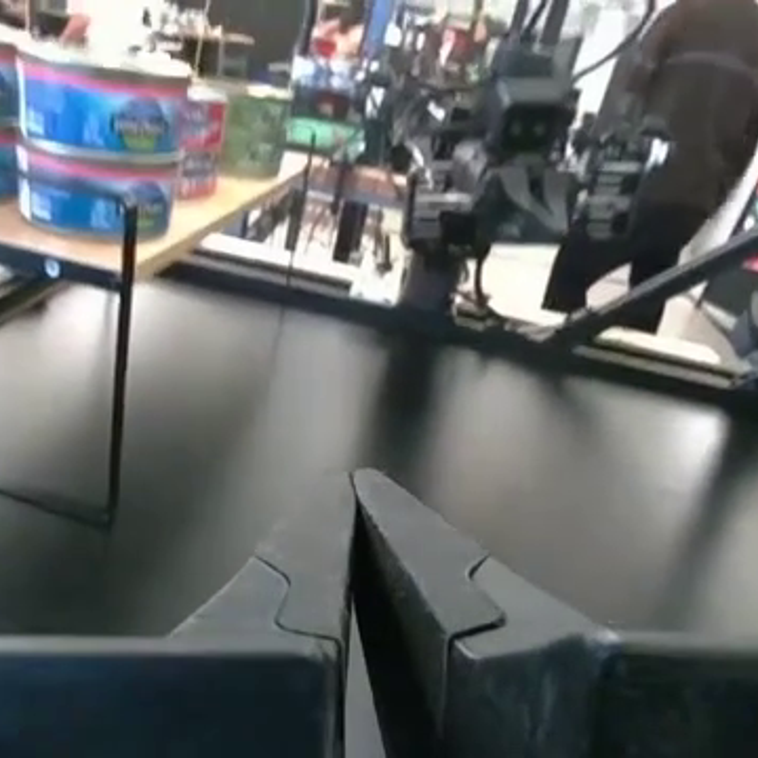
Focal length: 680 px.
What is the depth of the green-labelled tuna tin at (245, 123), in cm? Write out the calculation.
Actual span ≈ 6.9 cm
Edge pixels: (241, 175), (248, 85)
Apparent span = √((248 − 241)² + (175 − 85)²) = 90 px
Depth = focal length × actual span / apparent span = 680 × 6.9 / 90 = 52.1 cm
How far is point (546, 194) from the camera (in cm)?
49.6
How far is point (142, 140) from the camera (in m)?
0.33
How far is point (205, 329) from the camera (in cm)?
64.2
